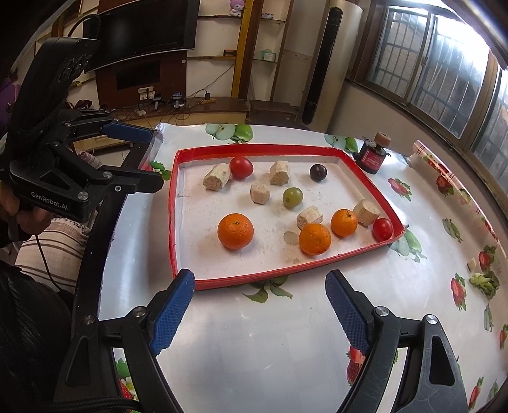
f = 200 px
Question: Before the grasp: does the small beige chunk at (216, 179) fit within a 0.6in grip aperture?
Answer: no

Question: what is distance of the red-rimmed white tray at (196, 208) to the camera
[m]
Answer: 0.232m

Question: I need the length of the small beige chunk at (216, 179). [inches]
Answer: 1.6in

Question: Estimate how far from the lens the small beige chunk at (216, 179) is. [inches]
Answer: 9.4in

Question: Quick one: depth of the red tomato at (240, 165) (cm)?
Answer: 26.3cm

